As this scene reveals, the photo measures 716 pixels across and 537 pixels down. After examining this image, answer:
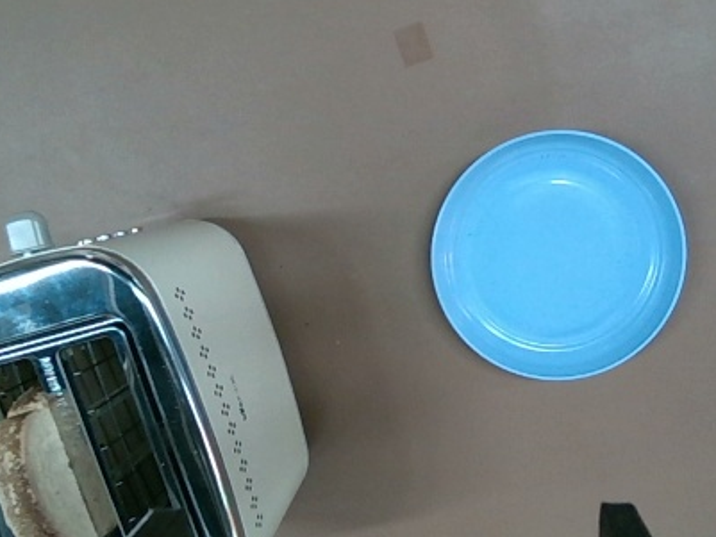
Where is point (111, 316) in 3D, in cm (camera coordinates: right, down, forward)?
(-14.0, 2.8, 41.8)

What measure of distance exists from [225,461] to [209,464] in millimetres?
12

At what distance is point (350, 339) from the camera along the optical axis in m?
0.591

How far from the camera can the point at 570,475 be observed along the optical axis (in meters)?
0.581

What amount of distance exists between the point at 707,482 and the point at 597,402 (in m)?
0.121

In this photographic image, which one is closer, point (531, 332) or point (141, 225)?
point (531, 332)

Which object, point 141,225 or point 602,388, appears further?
point 141,225

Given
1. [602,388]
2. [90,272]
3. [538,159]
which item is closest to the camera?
[90,272]

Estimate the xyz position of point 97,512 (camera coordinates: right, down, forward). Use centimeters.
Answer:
(-15.8, 15.0, 44.5)

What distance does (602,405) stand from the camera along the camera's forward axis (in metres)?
0.566

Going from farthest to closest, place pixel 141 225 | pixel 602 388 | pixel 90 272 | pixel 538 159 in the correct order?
pixel 141 225 → pixel 602 388 → pixel 538 159 → pixel 90 272

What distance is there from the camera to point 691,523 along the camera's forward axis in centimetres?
57.1

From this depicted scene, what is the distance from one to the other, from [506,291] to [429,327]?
72 mm

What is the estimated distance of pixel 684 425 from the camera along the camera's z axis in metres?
0.557

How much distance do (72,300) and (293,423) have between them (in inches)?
8.52

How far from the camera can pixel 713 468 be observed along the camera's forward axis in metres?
0.560

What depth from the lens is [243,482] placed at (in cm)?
45.6

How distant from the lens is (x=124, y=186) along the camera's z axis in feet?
1.971

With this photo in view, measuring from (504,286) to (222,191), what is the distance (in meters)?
0.245

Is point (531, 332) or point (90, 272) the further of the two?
point (531, 332)

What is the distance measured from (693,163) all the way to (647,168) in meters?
0.049

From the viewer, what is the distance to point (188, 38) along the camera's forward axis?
57.1 cm

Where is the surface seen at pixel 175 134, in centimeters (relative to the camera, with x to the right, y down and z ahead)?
(-14.7, -11.0, 58.6)
